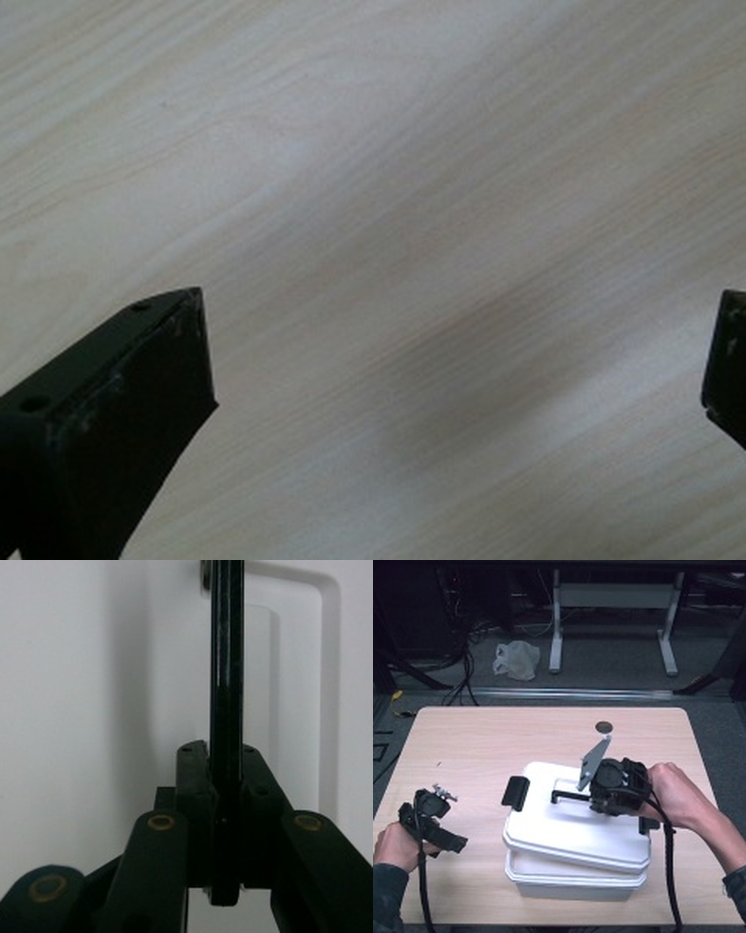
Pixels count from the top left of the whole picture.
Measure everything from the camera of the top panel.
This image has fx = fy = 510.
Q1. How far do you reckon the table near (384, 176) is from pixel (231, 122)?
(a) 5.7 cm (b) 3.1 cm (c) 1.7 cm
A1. a

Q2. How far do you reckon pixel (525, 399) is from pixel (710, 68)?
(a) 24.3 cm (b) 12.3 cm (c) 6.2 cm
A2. b

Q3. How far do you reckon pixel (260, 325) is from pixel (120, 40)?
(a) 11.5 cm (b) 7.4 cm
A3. a

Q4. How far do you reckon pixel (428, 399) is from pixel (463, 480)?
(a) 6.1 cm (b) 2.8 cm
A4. b

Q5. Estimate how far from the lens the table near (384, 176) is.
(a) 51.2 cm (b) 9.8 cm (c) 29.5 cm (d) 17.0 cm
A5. d

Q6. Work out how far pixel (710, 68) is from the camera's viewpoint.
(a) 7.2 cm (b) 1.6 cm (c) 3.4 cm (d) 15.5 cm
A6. d

